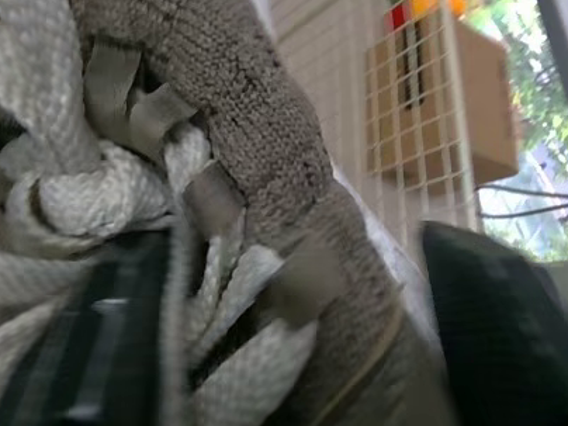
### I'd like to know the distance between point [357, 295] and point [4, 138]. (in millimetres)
about 59 millimetres

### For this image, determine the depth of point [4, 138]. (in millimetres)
about 82 millimetres

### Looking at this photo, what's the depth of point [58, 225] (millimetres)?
about 83 millimetres

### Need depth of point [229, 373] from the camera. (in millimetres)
about 76 millimetres

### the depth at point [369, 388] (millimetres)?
about 79 millimetres

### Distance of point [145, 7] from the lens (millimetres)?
about 79 millimetres

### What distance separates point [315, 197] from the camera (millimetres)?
about 85 millimetres

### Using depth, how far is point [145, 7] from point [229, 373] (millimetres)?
about 54 millimetres

